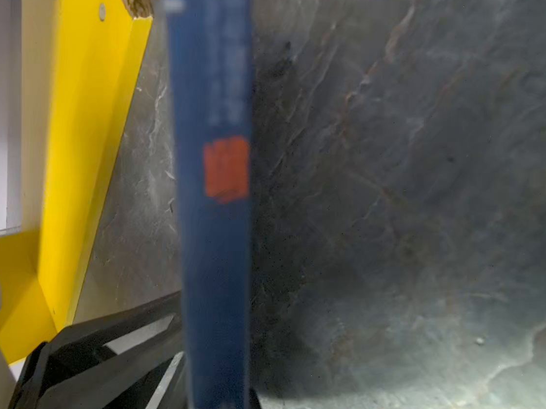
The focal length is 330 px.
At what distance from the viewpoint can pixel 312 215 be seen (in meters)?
0.137

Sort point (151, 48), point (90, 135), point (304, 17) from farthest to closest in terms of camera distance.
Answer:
point (90, 135)
point (151, 48)
point (304, 17)

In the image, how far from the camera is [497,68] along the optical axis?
9.5cm

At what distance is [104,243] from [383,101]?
10.63 inches

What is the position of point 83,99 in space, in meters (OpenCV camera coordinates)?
(-0.148, -0.077, 0.239)

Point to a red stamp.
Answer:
(225, 169)

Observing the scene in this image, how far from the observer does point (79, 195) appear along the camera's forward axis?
0.284m

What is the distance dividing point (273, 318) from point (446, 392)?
72mm

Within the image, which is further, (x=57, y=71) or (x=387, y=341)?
(x=57, y=71)

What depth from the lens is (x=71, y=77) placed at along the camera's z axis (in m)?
0.245

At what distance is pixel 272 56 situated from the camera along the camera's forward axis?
0.136m

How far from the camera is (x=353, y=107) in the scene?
0.393 ft

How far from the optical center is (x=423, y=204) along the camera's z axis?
11.1 cm

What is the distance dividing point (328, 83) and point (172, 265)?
0.149m

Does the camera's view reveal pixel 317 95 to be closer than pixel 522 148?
No

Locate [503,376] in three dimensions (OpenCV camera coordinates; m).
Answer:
(0.065, 0.047, 0.106)

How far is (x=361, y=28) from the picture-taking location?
4.49 inches
